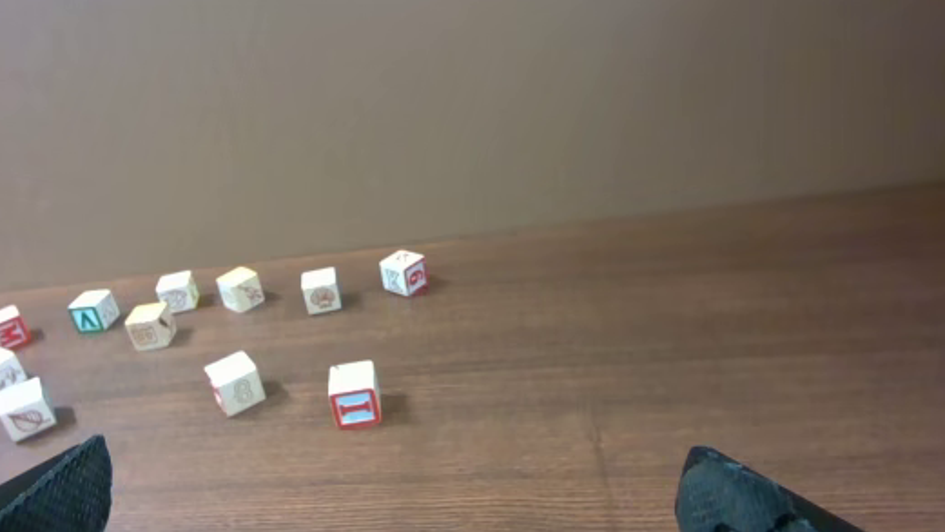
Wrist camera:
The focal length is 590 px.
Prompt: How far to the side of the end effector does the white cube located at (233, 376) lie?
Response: 114 mm left.

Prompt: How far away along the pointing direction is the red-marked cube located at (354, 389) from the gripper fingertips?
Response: 234 mm.

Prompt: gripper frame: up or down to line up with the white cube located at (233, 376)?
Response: Down.

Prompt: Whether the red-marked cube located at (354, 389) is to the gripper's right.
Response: No.

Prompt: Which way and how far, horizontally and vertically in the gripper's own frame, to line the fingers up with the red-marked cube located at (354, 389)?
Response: 27 mm left, then 160 mm down.

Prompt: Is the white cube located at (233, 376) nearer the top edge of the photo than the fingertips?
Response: Yes.

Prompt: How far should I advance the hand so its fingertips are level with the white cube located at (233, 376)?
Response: 265 mm.

